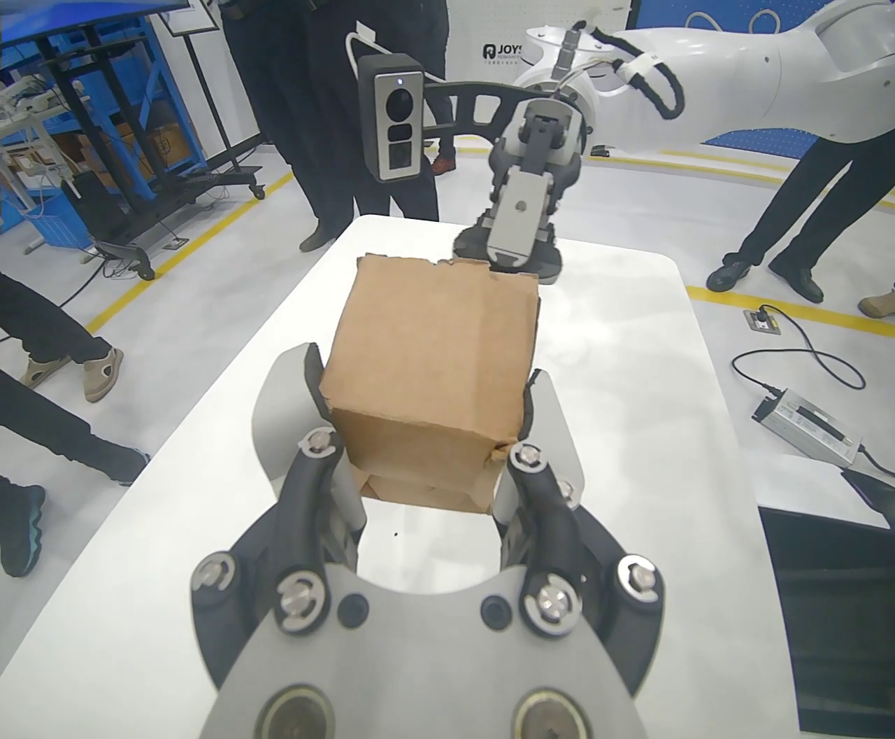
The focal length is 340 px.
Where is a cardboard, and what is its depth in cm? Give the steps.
Position in the image: (427, 373)
Opposite edges: (327, 365), (522, 394)
Span in pixels = √((522 − 327)² + (394 − 365)²) = 197 px
Physical span ≈ 6.5 cm
Depth = focal length × physical span ÷ span in pixels = 340 × 6.5 ÷ 197 = 11.2 cm
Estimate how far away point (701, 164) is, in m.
2.273
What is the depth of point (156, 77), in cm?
203.6
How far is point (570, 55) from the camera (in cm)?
20.8
